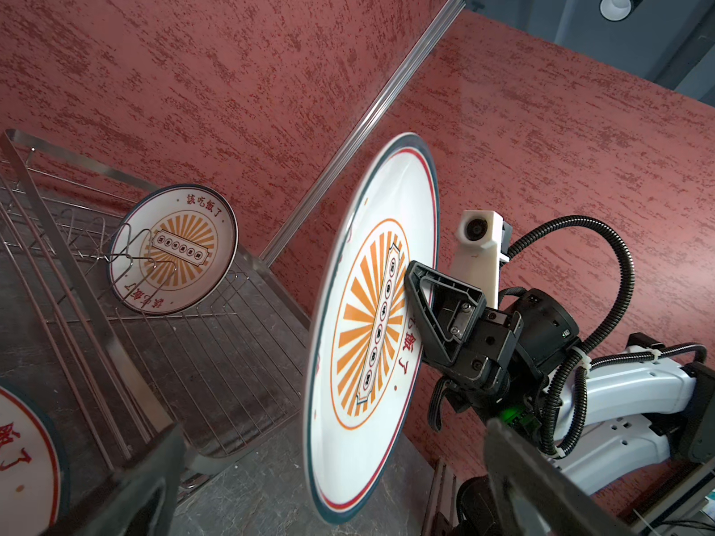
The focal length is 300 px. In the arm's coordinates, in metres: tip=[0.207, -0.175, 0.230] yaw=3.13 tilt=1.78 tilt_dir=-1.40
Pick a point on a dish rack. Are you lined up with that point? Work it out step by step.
Dish rack: pixel (204, 367)
Where the gripper would land, going straight down: below the picture
Offset right in the picture ≈ -0.046 m
Offset up in the picture ≈ 0.306 m
Picture right, in the arm's axes = (cos(yaw), sin(yaw)) = (cos(3.13), sin(3.13)) = (-1.000, 0.012)
Picture up, in the arm's axes = (-sin(yaw), cos(yaw)) = (-0.012, -1.000)
Move = offset right · picture right + offset up · picture up = -0.046 · (-1.000, 0.012) + 0.306 · (-0.012, -1.000) = (0.042, -0.307) m
Target = tip + move = (0.207, -0.175) + (0.042, -0.307) = (0.249, -0.482) m
Distance to move = √(0.042² + (-0.307)²) = 0.310 m
Lined up (within 0.02 m)? 0.310 ≥ 0.02, so no
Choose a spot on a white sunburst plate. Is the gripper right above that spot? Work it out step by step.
White sunburst plate: pixel (365, 339)
Where the gripper would land, going straight down: below the picture
Offset right in the picture ≈ 0.015 m
Offset up in the picture ≈ 0.073 m
Picture right, in the arm's axes = (cos(yaw), sin(yaw)) = (cos(3.13), sin(3.13)) = (-1.000, 0.012)
Picture up, in the arm's axes = (-sin(yaw), cos(yaw)) = (-0.012, -1.000)
Move = offset right · picture right + offset up · picture up = 0.015 · (-1.000, 0.012) + 0.073 · (-0.012, -1.000) = (-0.016, -0.073) m
Target = tip + move = (0.207, -0.175) + (-0.016, -0.073) = (0.191, -0.248) m
Distance to move = √((-0.016)² + (-0.073)²) = 0.075 m
Lined up (within 0.02 m)? 0.075 ≥ 0.02, so no
